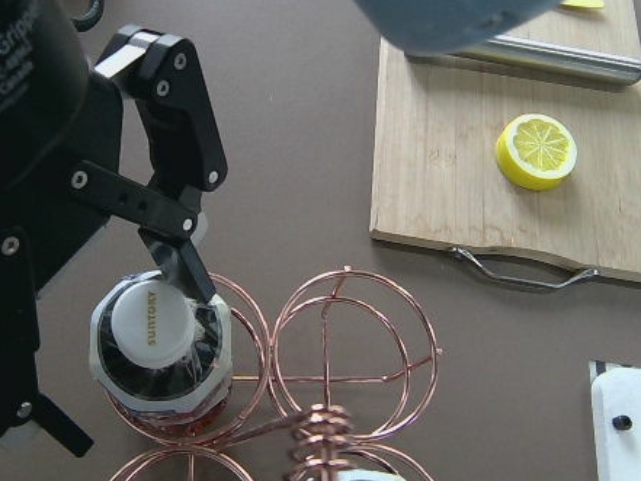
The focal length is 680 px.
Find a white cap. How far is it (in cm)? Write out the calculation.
Pixel: (153, 316)
Edge pixels: (152, 281), (152, 368)
Apparent span = 368 - 281 = 87 px
Real span ≈ 3.9 cm
Distance = focal length · real span / apparent span = 680 · 3.9 / 87 = 30.5 cm
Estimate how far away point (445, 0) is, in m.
0.147
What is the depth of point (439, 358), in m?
0.479
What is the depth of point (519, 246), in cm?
50.9
